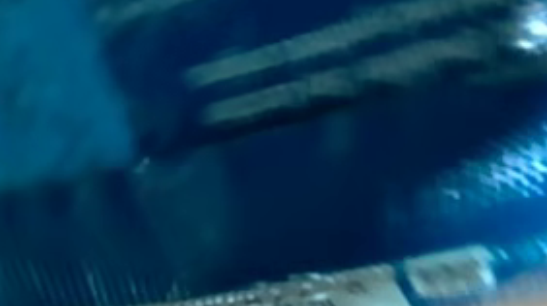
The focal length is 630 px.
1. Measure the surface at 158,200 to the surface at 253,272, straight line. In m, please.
0.013
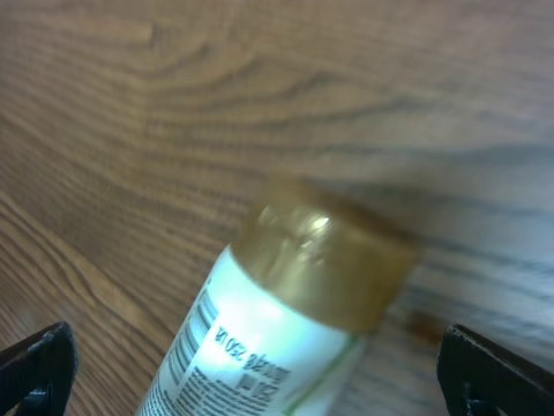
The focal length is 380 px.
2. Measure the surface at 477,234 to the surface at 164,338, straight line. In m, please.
0.129
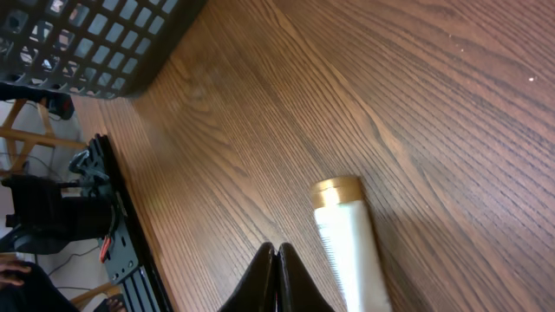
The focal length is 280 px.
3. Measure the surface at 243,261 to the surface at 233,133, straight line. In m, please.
0.164
